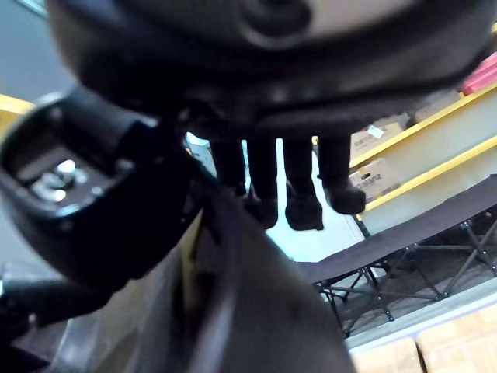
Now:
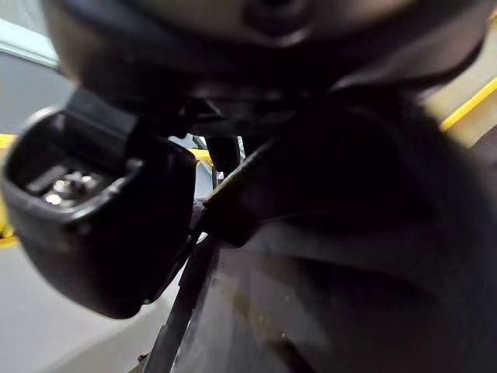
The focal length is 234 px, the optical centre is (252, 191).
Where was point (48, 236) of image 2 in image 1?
on the gripper
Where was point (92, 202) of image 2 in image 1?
moved
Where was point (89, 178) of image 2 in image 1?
moved
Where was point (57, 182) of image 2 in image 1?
moved
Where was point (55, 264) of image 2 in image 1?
on the gripper
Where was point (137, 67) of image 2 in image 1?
on the gripper
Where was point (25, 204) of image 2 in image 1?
moved
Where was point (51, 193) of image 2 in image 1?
moved
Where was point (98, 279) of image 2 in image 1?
on the gripper
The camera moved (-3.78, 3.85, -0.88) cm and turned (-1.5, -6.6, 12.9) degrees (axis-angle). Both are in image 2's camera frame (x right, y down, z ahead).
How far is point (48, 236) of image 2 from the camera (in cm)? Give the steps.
In image 1: it moves with the camera, so can't triangulate
Depth by eye ≈ 5.0 cm
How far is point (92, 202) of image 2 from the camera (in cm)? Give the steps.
In image 1: it moved, so can't triangulate
Depth by eye ≈ 5.1 cm
